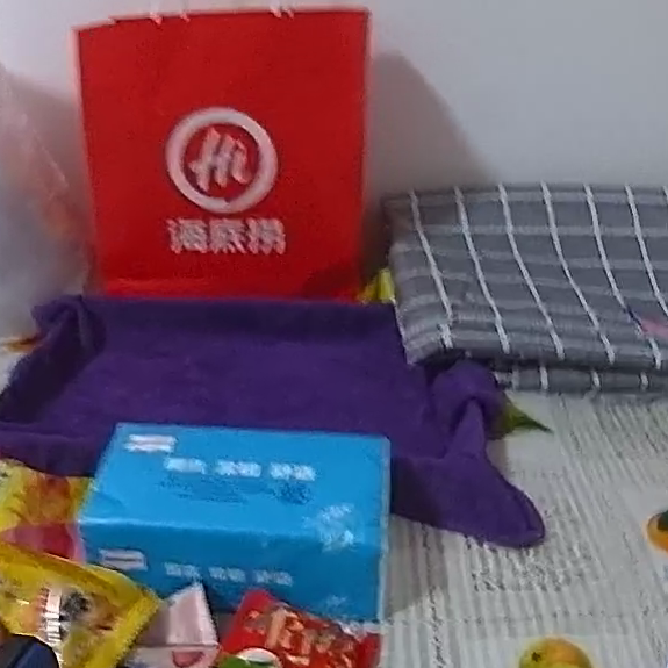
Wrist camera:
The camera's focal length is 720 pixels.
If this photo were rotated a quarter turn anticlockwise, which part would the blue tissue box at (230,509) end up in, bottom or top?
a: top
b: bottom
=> b
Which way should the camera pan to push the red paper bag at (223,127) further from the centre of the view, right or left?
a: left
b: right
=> b
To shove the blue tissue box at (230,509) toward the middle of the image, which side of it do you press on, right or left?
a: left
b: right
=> a
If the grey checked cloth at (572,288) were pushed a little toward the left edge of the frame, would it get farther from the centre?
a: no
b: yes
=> a
